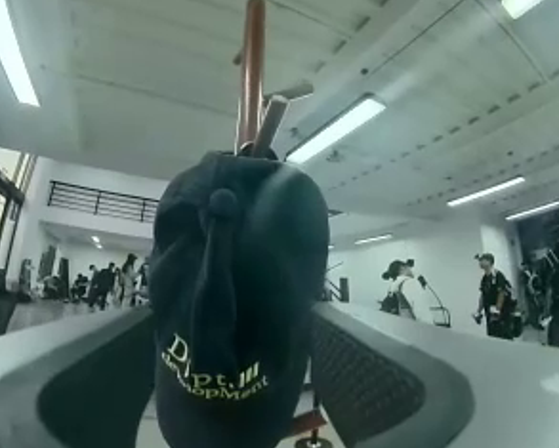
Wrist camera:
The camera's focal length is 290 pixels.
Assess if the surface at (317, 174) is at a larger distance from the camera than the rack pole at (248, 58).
yes

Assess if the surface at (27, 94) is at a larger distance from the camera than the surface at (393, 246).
no

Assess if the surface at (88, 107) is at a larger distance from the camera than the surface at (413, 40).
yes

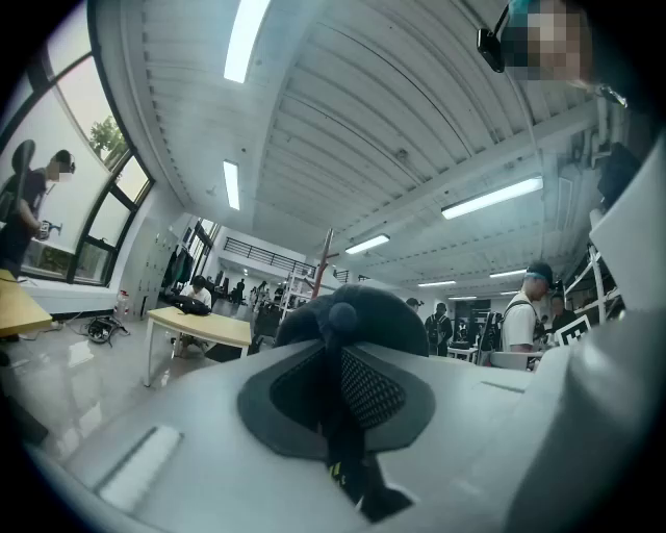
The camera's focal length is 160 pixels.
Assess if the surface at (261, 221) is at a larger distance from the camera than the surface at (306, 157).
yes

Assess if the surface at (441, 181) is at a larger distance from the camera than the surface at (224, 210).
no

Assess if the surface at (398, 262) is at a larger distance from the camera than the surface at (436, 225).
yes

